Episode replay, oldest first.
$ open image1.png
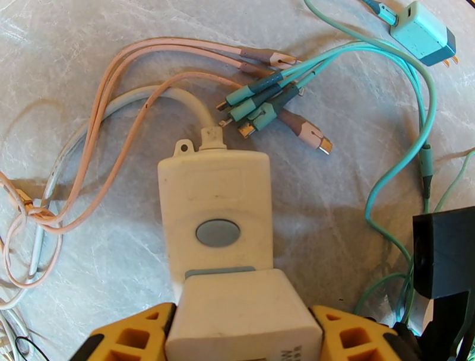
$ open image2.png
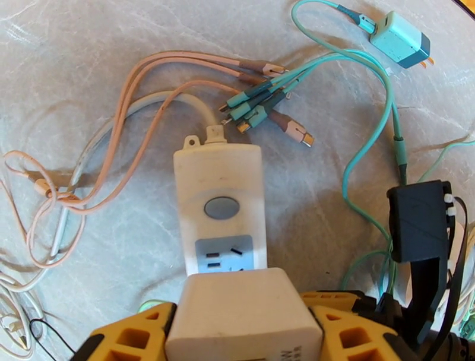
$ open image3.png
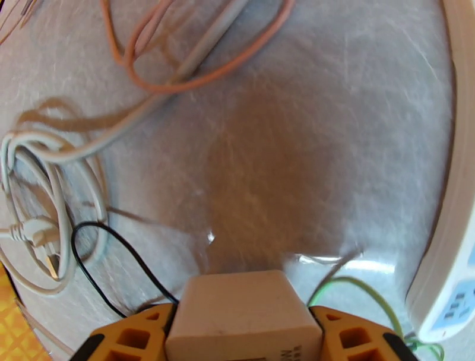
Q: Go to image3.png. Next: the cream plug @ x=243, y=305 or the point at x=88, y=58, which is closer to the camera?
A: The cream plug @ x=243, y=305
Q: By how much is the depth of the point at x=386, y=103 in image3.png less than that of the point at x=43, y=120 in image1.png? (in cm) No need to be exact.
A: 4 cm
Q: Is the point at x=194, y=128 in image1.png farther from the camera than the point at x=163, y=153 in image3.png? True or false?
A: True
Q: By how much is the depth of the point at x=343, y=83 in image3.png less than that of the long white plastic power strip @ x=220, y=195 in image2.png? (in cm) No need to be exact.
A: 5 cm
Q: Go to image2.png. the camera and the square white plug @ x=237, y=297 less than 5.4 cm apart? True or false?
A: False
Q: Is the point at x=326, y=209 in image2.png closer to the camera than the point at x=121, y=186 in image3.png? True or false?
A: False
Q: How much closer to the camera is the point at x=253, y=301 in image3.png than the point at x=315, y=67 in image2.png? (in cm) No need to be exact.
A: 8 cm
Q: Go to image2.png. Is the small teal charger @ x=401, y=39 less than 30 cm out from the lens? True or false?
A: True
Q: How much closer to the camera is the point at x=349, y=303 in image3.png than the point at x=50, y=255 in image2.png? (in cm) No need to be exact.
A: 4 cm
